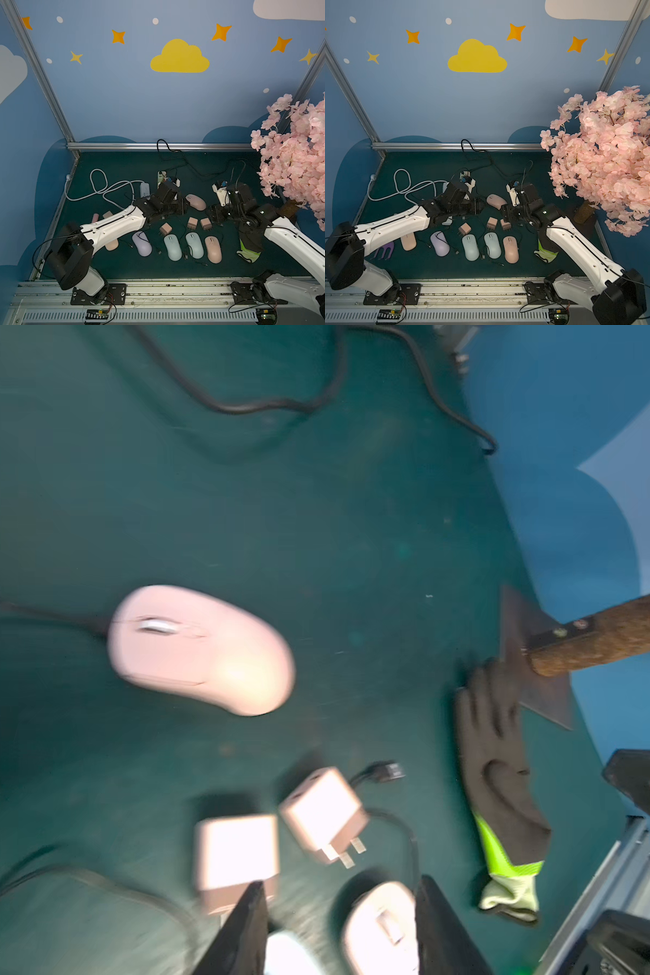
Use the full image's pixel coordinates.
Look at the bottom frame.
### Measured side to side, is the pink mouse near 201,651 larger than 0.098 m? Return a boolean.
false

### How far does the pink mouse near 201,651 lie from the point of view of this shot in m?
The depth is 0.210 m.

